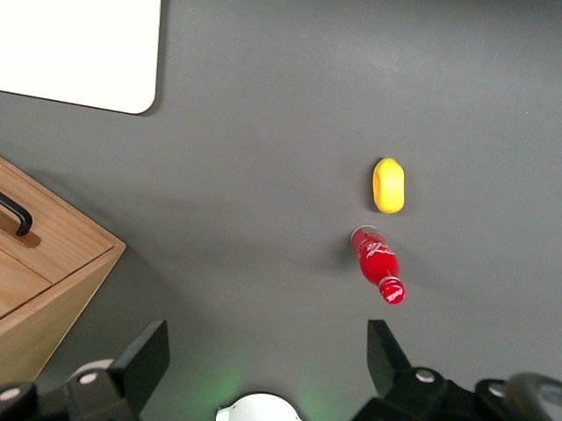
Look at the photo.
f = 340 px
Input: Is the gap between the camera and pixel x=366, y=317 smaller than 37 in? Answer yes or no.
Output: yes
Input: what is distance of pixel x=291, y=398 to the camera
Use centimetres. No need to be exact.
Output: Pixel x=291, y=398 sits about 66 cm away.
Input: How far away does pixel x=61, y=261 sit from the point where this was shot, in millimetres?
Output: It's about 464 mm away.
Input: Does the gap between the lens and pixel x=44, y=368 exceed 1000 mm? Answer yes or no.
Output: no
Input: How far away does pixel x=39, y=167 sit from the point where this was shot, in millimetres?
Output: Maybe 553 mm.
